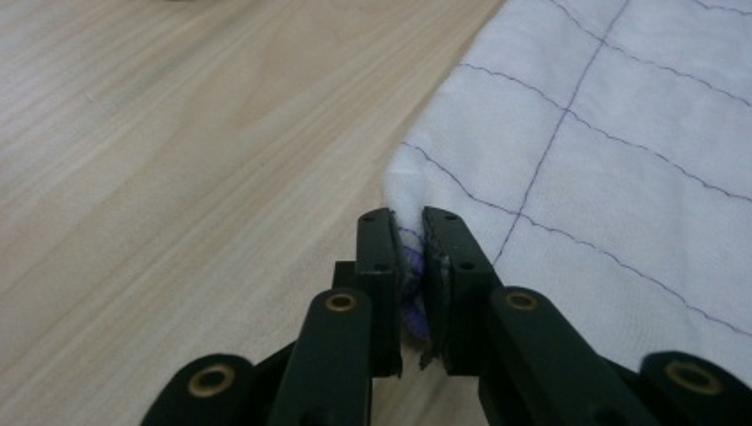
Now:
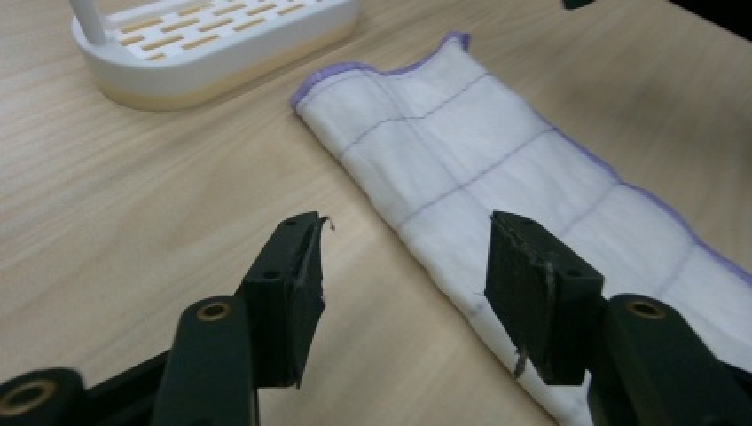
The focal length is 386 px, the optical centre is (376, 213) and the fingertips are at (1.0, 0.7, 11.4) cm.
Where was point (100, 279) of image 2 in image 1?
[178, 161]
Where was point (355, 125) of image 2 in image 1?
out of view
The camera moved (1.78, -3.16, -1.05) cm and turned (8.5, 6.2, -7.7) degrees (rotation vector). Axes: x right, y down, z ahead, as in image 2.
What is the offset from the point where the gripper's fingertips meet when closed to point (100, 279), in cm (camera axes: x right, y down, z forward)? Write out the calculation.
In image 1: (178, 161)
Lens distortion: small
With the camera's turn undone = (178, 161) rotated by (-8.5, -6.2, 7.7) degrees = (131, 187)
Shift in y = 187 - 279 = -92 px
Pixels from centre = 187 - 213 = -26 px
Depth = (focal length · move down - pixels from centre · move ahead) / shift = (386 · (-3.16) - (-26) · (-1.05)) / (-92) = (-1219.76 - 27.3) / (-92) = -1247.06 / (-92) = 13.6 cm
Right of the camera = (x - centre x) · depth / focal length = (100 - 376) · 13.6 / 386 = -9.7 cm
Down from the camera = (y - centre y) · depth / focal length = (279 - 213) · 13.6 / 386 = 2.3 cm
From the fingertips = (right, down, depth) - fingertips = (-9.7, 2.3, 13.6) - (1.0, 0.7, 11.4) = (-10.7, 1.6, 2.2) cm
Is that point where the fingertips would close? no
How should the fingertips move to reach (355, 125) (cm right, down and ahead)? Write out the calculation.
In image 1: out of view, so can't triangulate
Depth ≈ 18.4 cm
Right of the camera = (x - centre x) · depth / focal length = (355 - 376) · 18.4 / 386 = -1.0 cm
Down from the camera = (y - centre y) · depth / focal length = (125 - 213) · 18.4 / 386 = -4.2 cm
From the fingertips = (right, down, depth) - fingertips = (-1.0, -4.2, 18.4) - (1.0, 0.7, 11.4) = (-2.0, -4.9, 7.0) cm
Is that point where the fingertips would close? no
